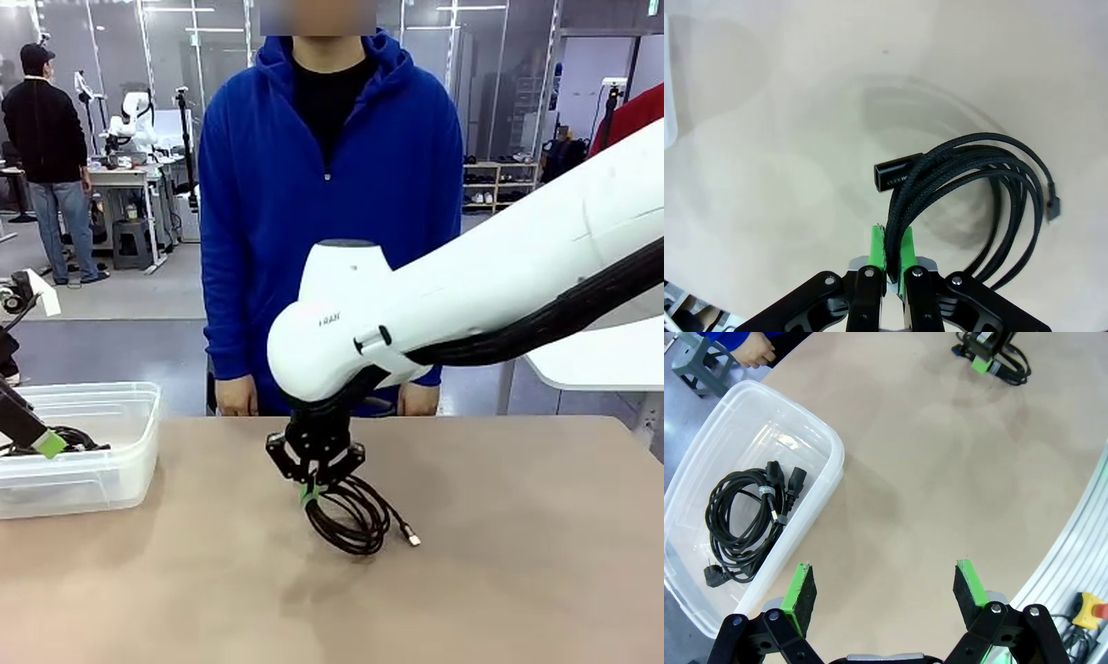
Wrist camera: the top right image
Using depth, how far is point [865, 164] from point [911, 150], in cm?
In the real scene, point [865, 164] and point [911, 150] are separated by 4.0 cm, point to point.
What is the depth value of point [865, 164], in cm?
Point [865, 164] is at a depth of 20.4 cm.
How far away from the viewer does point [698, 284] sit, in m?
Point [698, 284] appears at a camera distance of 0.385 m.
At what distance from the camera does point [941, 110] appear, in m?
The distance from the camera to point [941, 110] is 0.177 m.
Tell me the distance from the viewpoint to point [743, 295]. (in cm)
The camera is separated from point [743, 295] by 34.3 cm.
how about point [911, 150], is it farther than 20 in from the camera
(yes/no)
no
